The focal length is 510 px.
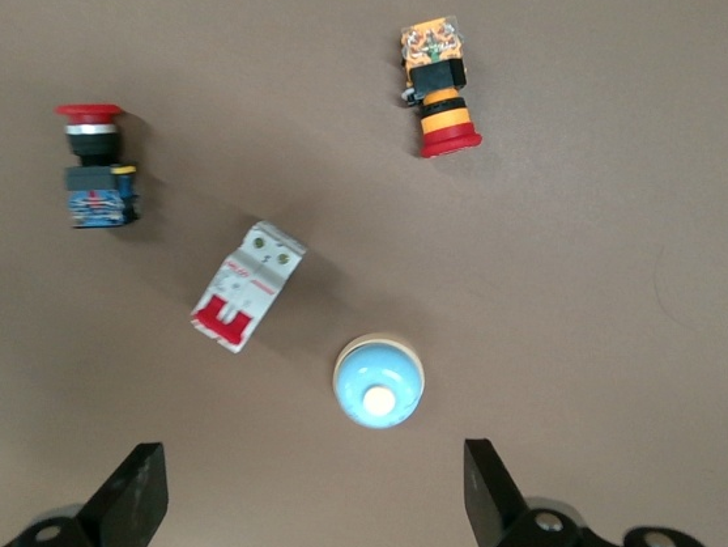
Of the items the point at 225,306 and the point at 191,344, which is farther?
the point at 191,344

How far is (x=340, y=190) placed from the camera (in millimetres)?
340

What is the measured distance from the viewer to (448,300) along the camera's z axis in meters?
0.357

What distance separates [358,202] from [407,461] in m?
0.199

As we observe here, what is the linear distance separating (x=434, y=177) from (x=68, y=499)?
383mm

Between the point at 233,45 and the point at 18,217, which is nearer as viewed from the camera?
the point at 233,45

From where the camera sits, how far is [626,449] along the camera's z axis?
0.380 m

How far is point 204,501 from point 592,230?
35.5 cm

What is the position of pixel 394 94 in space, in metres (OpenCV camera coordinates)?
(0.019, -0.115, 0.324)

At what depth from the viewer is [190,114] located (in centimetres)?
32.9

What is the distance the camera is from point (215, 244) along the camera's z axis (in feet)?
1.147

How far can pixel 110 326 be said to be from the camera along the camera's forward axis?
365 millimetres

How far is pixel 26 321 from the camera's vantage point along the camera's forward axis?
36.6cm

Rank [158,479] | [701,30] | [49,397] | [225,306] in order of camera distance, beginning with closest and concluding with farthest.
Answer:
[158,479], [225,306], [701,30], [49,397]

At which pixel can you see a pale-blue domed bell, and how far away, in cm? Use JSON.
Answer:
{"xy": [378, 382], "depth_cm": 33.2}

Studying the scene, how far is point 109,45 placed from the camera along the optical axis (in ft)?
1.048

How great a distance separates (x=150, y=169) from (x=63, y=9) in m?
0.113

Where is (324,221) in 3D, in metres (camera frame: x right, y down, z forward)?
(-0.027, -0.035, 0.345)
